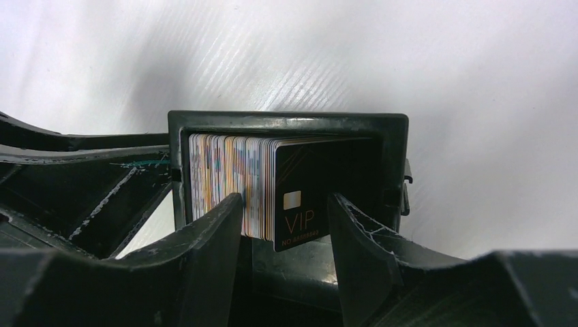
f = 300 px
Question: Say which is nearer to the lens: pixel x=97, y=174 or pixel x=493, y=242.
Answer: Pixel x=97, y=174

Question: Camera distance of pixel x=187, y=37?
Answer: 23cm

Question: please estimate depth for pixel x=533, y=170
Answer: 17cm

